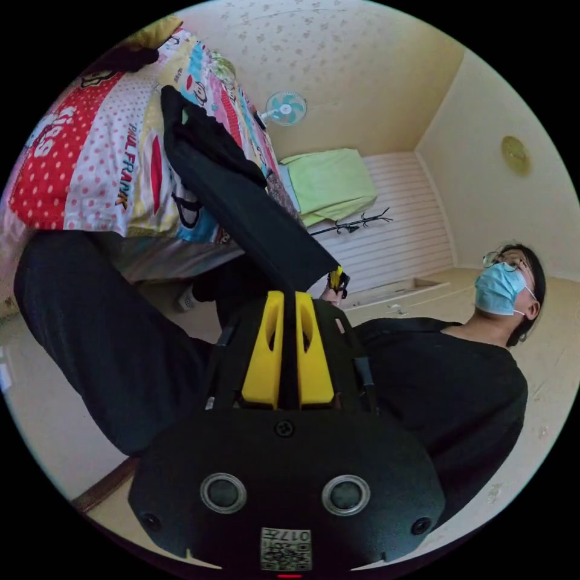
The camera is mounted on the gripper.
Camera distance of the surface at [311, 142]? -> 6.0 feet
Range to the surface at [413, 251]? -> 7.8 feet
Under 10 feet from the camera, the surface at [365, 173]? Answer yes or no. -> Yes
What's the camera's distance to the surface at [418, 234]? -> 7.5 feet
Can you estimate how far the surface at [418, 234] is from the surface at [394, 243]? -> 1.7 feet
Range to the surface at [394, 243]? -> 7.9 feet
Tell me the distance from the camera to the surface at [392, 231]. -> 7.8 feet
how far away is the surface at [411, 248] from the camera in this shot -> 7.8 feet
